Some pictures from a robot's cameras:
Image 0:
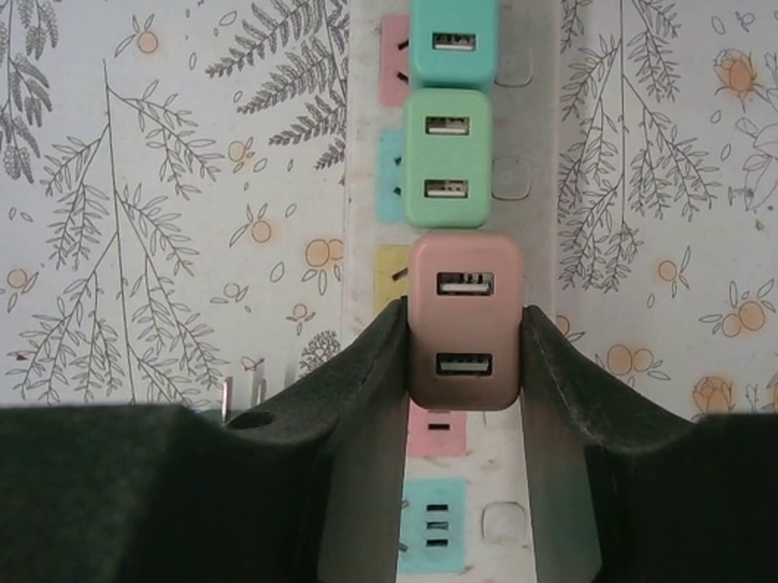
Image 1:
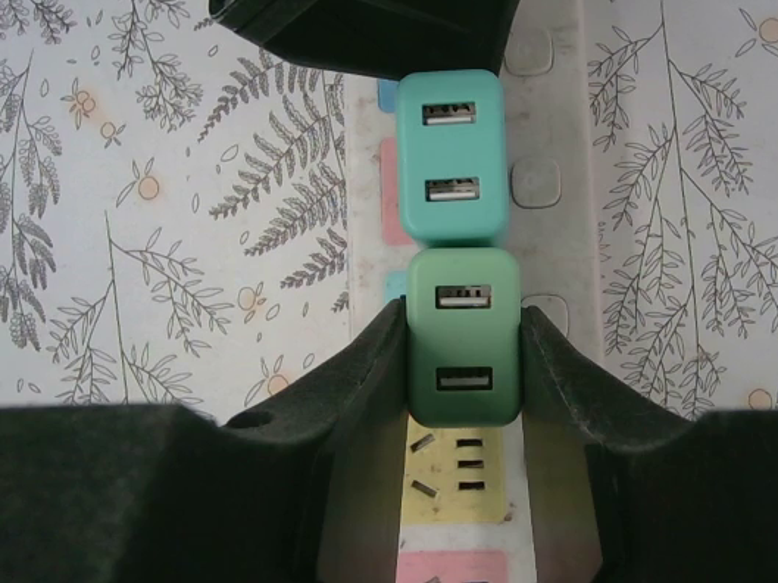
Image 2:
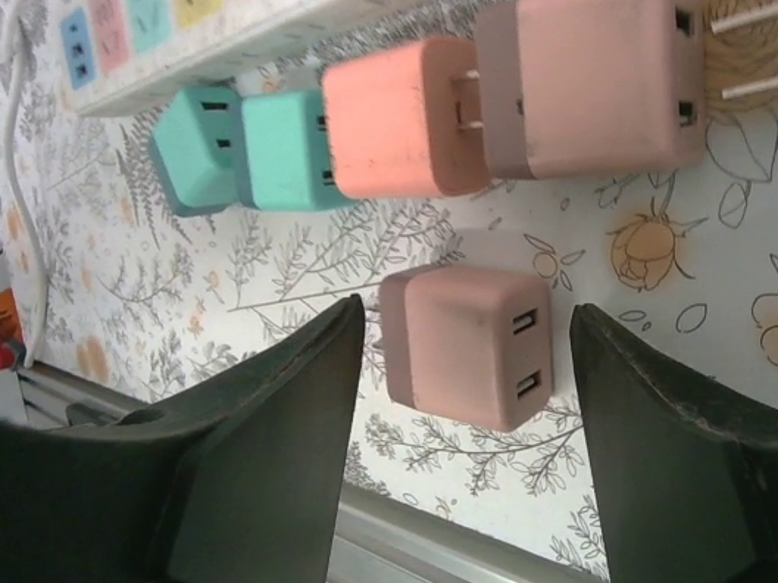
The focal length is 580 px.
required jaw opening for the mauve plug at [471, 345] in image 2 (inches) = 2
